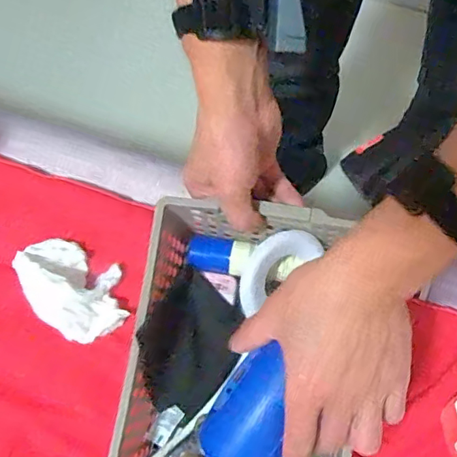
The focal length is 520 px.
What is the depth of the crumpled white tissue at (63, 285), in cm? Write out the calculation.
Endpoints: (14, 272), (122, 272)
Actual span ≈ 10.2 cm
Apparent span = 122 - 14 = 108 px
Distance from the camera = focal length · actual span / apparent span = 520 · 10.2 / 108 = 49.1 cm
